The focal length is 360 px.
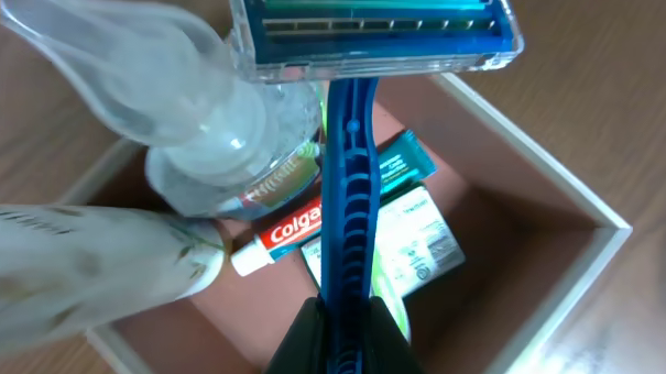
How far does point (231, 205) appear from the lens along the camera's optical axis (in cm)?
15.2

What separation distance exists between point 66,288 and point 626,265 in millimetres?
305

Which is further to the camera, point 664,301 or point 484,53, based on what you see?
point 664,301

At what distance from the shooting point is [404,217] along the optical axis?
0.213 m

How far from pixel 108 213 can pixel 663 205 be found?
1.083 ft

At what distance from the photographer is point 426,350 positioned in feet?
0.738

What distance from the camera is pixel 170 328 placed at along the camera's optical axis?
0.635 ft

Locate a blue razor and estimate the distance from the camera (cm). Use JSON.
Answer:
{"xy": [348, 200], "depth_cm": 7.2}

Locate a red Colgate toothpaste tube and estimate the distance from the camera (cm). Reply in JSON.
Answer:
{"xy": [276, 234], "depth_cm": 21.8}

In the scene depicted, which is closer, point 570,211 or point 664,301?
point 570,211

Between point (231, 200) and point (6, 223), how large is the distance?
71 millimetres

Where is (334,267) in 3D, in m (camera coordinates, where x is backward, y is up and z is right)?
(-0.078, -0.018, 0.000)

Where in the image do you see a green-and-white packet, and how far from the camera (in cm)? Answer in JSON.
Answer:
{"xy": [416, 239], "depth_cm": 21.1}

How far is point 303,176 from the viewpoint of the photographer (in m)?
0.184

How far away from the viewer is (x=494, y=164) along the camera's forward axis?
18.8 centimetres

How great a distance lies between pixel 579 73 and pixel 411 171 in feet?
0.489

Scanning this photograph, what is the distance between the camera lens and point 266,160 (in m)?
0.141

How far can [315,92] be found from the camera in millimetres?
154

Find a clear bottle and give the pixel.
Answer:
(229, 145)

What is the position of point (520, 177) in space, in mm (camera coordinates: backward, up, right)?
(-179, 5, 94)

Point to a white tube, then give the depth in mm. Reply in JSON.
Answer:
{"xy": [80, 276], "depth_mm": 96}

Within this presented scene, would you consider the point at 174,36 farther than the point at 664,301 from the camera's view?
No
